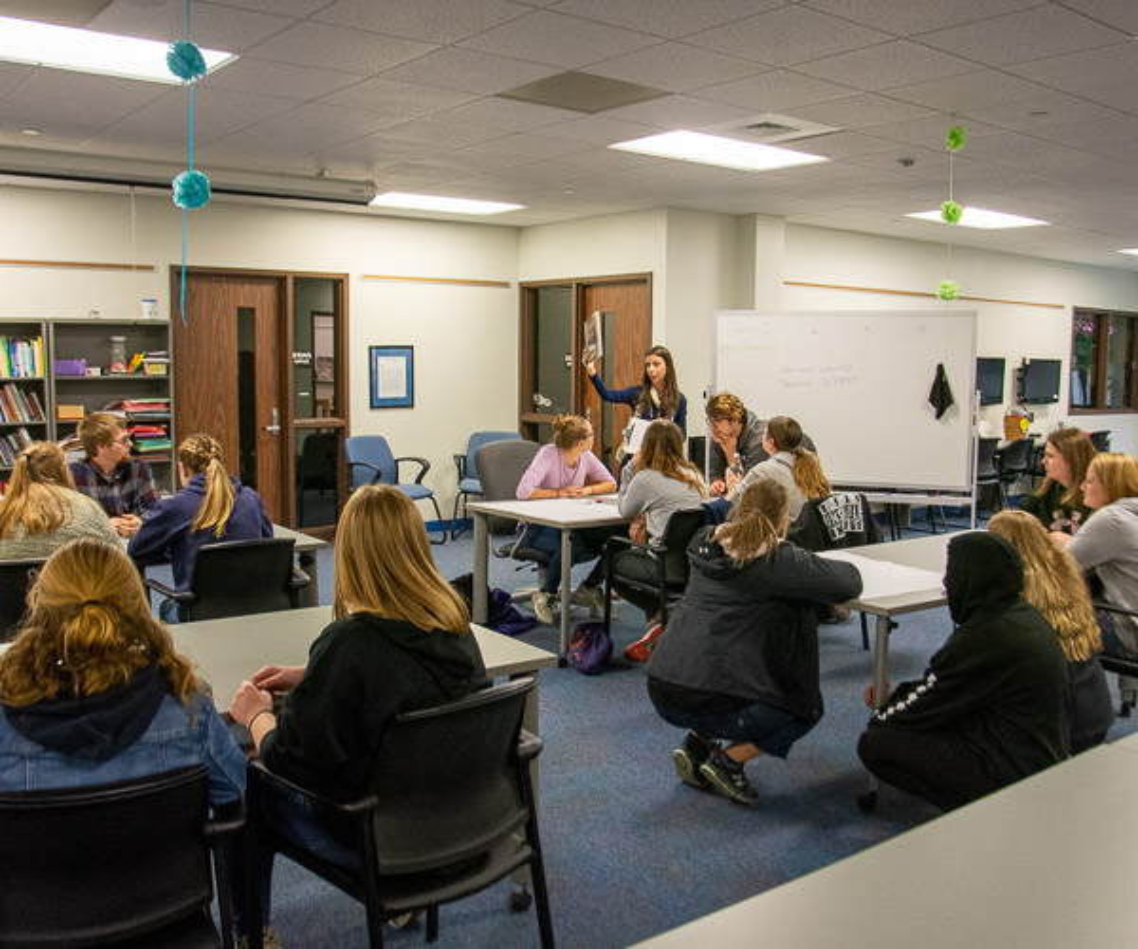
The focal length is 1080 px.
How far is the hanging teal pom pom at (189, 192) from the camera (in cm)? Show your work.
Opposite edges: (191, 170), (191, 210)
Actual size ~ 16.1 cm
Size in pixels = 210 - 170 = 40 px
Depth = focal length * actual size / size in pixels = 1080 * 16.1 / 40 = 434.7 cm
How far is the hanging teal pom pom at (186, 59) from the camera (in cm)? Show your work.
Opposite edges: (166, 61), (205, 61)
Actual size ~ 12.7 cm
Size in pixels = 205 - 166 = 39 px
Depth = focal length * actual size / size in pixels = 1080 * 12.7 / 39 = 351.7 cm
